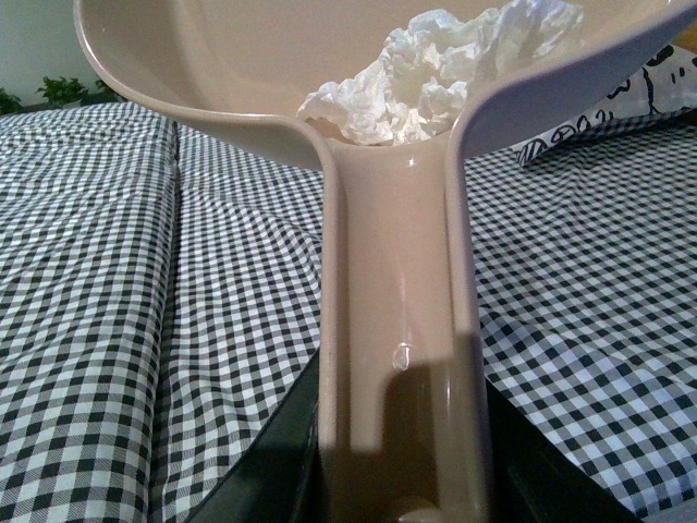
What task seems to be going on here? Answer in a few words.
Picking up crumpled paper with a scoop
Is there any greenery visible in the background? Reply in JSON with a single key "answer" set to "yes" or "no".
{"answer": "yes"}
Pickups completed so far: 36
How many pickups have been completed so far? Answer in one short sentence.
So far, 36 pickups have been completed.
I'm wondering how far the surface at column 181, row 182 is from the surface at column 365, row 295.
About 94.9 cm.
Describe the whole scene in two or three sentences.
A glossy beige scoop, shaped like a dustpan, is held up close to the camera with a crumpled piece of white paper or tissue in it. Behind it is a wide surface covered in black and white checked fabric, with a black and white patterned cushion or pillow at the right. Some green leaves show at the far left.
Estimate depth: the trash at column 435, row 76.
About 12.8 cm.
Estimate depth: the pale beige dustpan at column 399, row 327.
About 8.4 cm.
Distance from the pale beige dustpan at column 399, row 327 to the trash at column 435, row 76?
About 8.3 cm.
